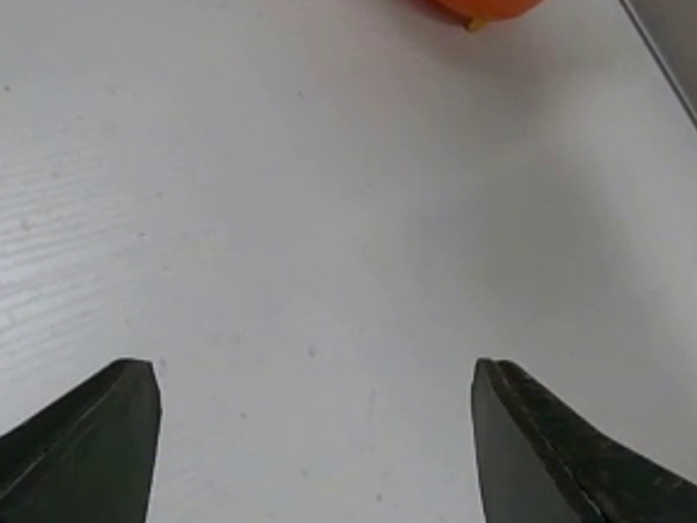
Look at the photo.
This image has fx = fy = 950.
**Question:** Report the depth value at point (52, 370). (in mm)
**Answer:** 313 millimetres

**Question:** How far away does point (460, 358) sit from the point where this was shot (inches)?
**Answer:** 17.3 inches

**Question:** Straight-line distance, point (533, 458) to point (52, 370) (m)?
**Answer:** 0.242 metres

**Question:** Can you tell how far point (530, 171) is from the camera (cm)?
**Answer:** 54.2 centimetres

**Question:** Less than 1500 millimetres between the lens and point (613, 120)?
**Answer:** Yep

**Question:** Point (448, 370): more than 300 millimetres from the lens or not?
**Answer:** Yep

